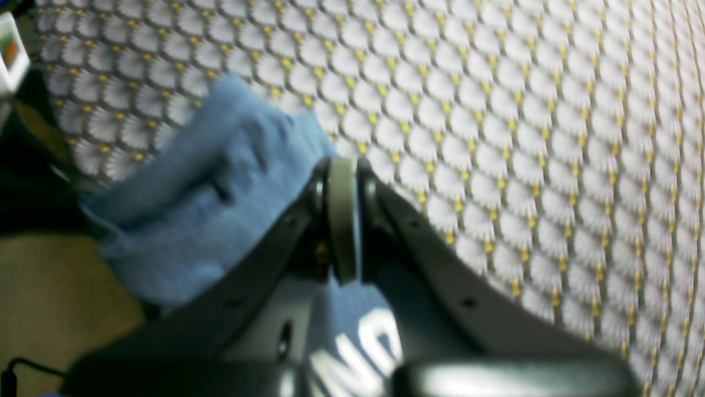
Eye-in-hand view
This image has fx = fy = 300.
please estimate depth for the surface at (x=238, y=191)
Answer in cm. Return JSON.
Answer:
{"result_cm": 19.2}
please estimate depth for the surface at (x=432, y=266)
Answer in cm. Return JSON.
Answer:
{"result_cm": 6.7}
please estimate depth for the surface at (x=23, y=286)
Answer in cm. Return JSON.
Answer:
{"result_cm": 91.6}
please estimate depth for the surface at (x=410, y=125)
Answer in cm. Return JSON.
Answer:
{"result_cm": 23.7}
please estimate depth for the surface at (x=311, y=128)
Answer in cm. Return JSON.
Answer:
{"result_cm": 22.5}
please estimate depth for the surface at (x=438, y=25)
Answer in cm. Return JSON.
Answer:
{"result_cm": 25.4}
